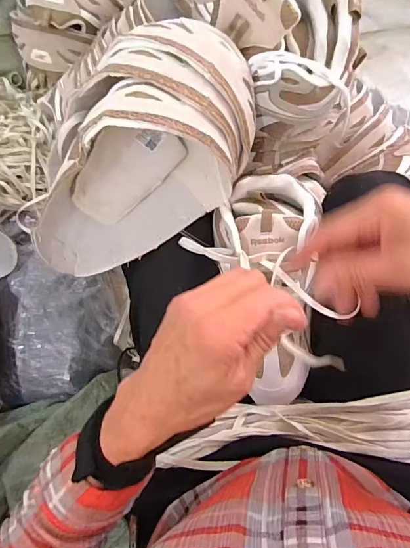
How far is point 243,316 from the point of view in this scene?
21.9cm

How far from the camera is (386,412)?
1.287ft

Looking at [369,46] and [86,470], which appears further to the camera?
[369,46]

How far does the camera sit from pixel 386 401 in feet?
1.292

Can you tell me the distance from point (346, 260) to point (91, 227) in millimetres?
291

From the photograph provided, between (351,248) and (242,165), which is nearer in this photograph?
(351,248)

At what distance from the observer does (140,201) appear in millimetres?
429

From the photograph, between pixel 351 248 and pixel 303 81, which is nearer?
pixel 351 248

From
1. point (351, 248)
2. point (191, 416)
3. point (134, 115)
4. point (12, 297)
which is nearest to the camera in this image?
point (191, 416)

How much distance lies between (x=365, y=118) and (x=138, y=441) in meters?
0.538

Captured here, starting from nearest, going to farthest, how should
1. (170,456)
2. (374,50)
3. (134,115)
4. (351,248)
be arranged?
1. (351,248)
2. (134,115)
3. (170,456)
4. (374,50)

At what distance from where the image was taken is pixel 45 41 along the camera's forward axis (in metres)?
0.745

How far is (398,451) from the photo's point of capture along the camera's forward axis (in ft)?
1.259

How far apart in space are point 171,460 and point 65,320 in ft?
1.257

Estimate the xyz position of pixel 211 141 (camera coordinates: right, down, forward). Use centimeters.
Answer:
(0.6, -11.6, 34.3)

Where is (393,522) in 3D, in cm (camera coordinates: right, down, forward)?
(11.3, 14.9, 24.0)

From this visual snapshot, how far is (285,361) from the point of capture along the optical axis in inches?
16.26

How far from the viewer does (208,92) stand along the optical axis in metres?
0.347

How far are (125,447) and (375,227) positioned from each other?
208mm

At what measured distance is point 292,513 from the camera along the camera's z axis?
0.257 m

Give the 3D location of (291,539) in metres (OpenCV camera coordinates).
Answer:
(0.051, 0.156, 0.233)

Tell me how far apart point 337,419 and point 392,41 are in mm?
776

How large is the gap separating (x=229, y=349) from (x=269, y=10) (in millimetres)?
329
